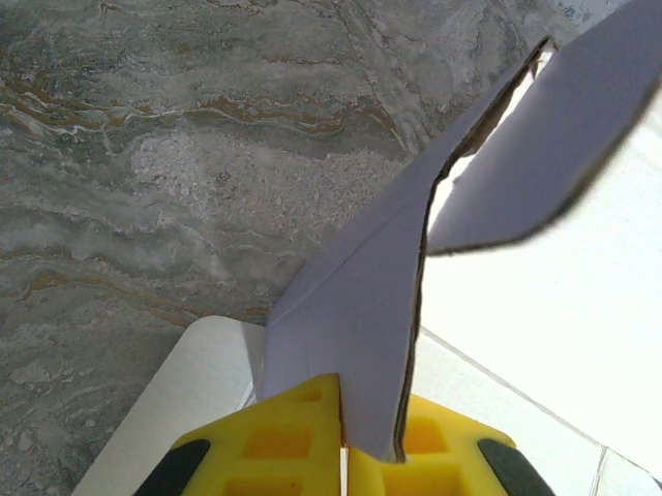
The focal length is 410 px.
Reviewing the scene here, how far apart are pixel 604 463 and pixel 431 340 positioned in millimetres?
138

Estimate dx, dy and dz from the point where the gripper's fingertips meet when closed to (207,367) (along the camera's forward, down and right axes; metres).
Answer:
(0.067, 0.012, -0.052)

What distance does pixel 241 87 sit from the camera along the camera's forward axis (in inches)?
8.89

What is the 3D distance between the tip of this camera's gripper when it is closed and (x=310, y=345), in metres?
0.021

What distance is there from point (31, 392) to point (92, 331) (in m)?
0.026

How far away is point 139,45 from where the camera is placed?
0.675 feet

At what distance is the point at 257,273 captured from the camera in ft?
0.621

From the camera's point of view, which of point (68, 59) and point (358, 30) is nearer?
point (68, 59)

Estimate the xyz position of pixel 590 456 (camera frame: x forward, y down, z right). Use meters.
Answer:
(0.235, 0.122, 0.149)

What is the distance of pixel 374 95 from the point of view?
10.84 inches

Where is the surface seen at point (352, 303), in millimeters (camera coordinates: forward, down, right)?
(88, 12, 3)

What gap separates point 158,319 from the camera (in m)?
0.163

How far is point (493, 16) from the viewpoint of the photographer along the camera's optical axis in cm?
40.5

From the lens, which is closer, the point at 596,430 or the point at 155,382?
the point at 155,382

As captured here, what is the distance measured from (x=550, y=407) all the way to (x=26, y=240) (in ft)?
0.888

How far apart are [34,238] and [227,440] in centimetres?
13.8

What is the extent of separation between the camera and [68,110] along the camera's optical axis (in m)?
0.178

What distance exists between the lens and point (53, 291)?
0.150 metres

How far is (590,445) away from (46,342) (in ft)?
0.932

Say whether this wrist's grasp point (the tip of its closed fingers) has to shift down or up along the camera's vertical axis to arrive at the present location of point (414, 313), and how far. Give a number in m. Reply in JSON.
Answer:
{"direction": "up", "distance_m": 0.025}

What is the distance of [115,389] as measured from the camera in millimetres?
148

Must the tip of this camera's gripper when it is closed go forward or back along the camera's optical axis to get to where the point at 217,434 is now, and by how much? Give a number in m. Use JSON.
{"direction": "back", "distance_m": 0.028}

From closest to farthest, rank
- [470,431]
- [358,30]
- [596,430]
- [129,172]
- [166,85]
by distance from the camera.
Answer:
[470,431], [129,172], [166,85], [596,430], [358,30]

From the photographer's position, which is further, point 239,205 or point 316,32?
point 316,32

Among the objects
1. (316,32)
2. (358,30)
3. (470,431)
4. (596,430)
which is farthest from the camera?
(358,30)

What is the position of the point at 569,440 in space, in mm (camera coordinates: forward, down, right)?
(232, 111, 135)

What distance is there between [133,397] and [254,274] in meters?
0.069
